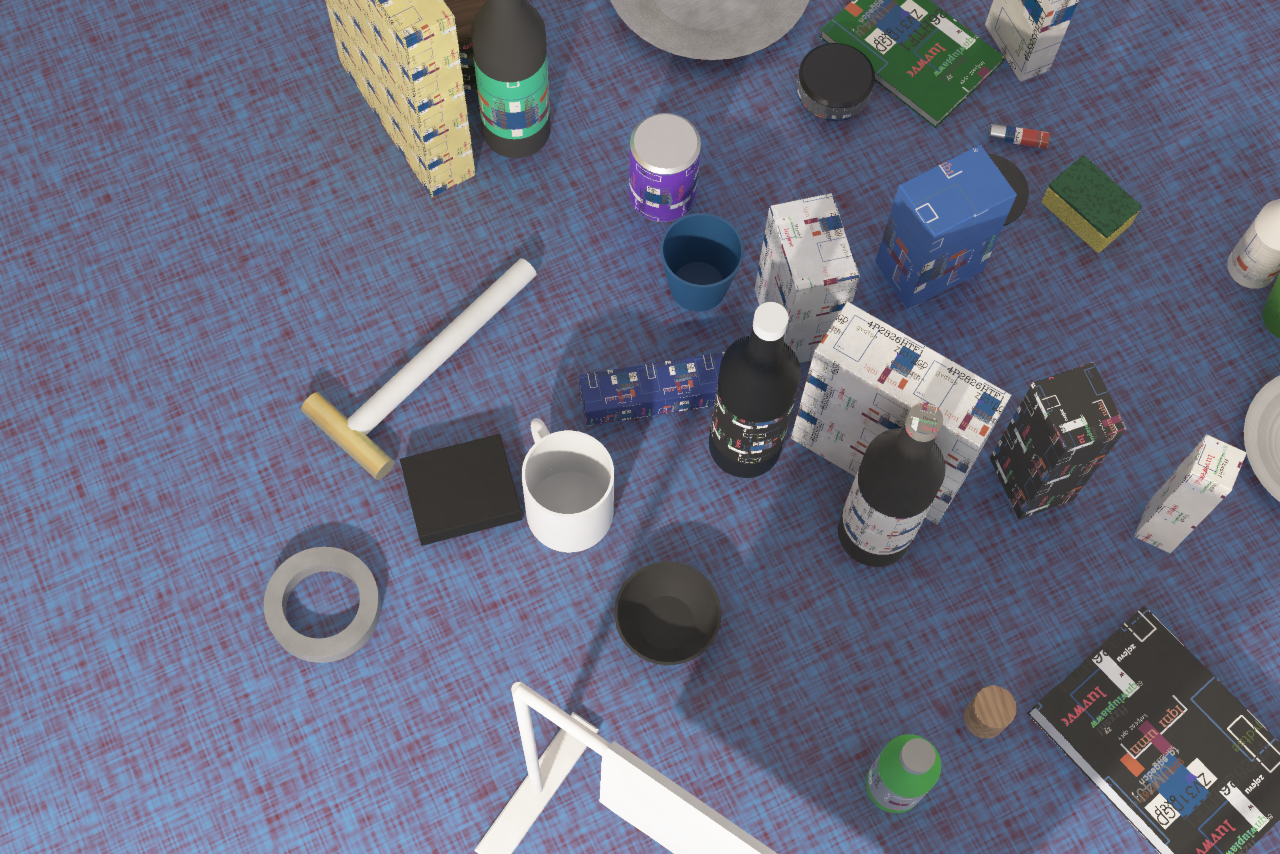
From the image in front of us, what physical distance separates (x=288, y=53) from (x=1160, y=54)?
0.995m

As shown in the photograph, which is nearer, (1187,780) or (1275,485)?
(1187,780)

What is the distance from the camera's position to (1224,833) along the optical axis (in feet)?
5.369

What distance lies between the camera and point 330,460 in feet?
5.880

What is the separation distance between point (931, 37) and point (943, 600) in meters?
0.662

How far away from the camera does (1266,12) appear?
2.025 meters

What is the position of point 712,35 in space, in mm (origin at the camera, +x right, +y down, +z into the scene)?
(83, -446, 1989)

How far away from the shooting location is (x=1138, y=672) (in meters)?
1.693

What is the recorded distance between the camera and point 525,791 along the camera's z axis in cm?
165.7

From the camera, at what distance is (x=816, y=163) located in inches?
76.25

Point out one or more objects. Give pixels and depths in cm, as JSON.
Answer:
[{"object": "bottle", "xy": [903, 773], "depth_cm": 156.6}, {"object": "can", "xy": [664, 167], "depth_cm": 180.4}]

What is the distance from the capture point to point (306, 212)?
1.901m

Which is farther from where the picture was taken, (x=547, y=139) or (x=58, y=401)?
(x=547, y=139)

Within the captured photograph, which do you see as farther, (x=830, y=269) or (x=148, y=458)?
(x=148, y=458)

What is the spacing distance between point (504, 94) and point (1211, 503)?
0.815 meters

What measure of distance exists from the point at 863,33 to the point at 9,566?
42.88 inches

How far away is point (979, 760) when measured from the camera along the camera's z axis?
66.49 inches

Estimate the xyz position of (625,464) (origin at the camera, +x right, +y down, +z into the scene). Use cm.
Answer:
(-1.5, 3.9, 179.7)
